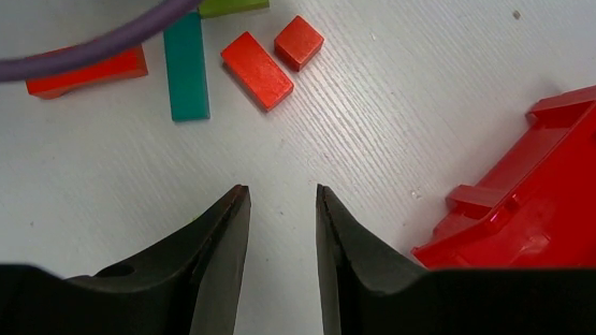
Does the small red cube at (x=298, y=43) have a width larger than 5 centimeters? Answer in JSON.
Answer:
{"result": false}
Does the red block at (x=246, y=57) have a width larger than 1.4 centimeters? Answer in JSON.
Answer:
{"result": true}
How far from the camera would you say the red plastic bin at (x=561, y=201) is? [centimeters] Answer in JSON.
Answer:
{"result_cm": 31.4}
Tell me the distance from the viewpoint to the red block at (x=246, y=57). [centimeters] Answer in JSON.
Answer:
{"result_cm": 28.5}
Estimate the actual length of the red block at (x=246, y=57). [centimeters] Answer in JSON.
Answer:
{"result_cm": 5.0}
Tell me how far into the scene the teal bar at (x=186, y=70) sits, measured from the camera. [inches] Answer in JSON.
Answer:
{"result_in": 11.6}
